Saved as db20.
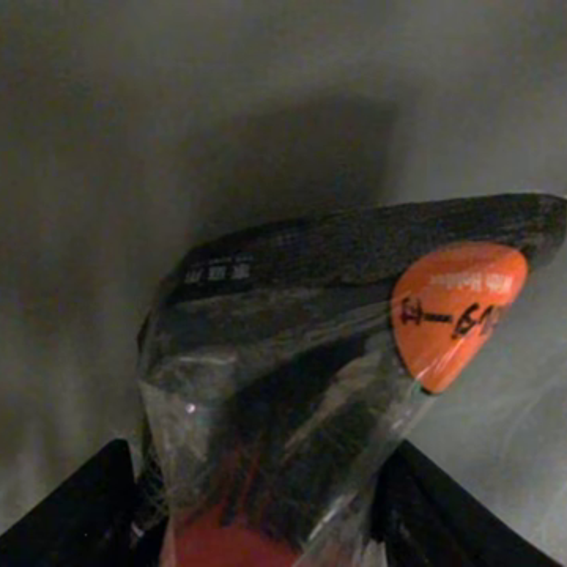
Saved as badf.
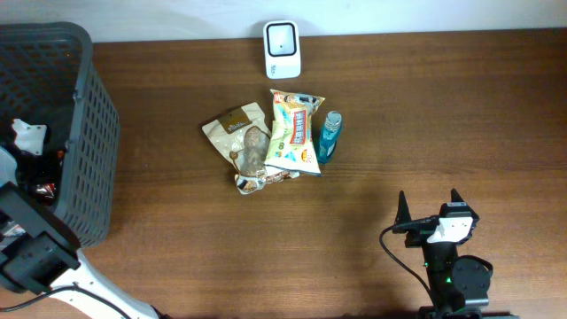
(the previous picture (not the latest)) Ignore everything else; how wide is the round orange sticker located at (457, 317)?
0.019m.
